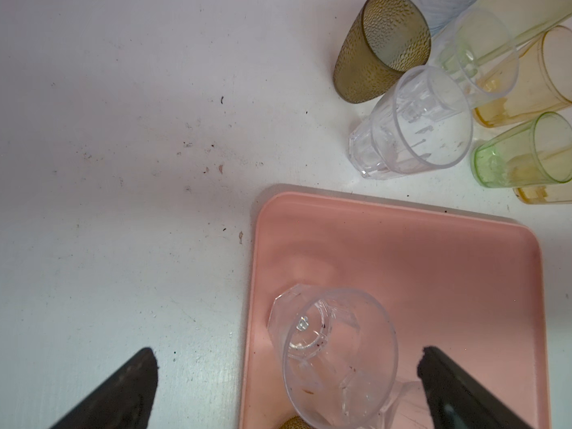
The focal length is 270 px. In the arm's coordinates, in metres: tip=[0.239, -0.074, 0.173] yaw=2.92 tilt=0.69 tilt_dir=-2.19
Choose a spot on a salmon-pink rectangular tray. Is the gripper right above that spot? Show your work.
Salmon-pink rectangular tray: at (452, 271)
Going straight down, the gripper lands at: (231, 300)
Error right in the image ≈ 0.257 m
Error up in the image ≈ 0.020 m
Image right, in the arm's axes = (cos(yaw), sin(yaw)) = (cos(2.92), sin(2.92)) = (-0.976, 0.220)
Image up, in the arm's axes = (-sin(yaw), cos(yaw)) = (-0.220, -0.976)
Move = error right · image right + error up · image up = 0.257 · (-0.976, 0.220) + 0.020 · (-0.220, -0.976) = (-0.255, 0.037) m
Target = tip + move = (0.239, -0.074) + (-0.255, 0.037) = (-0.016, -0.037) m
Distance to move = √((-0.255)² + 0.037²) = 0.258 m
Lined up (within 0.02 m)? 0.258 ≥ 0.02, so no
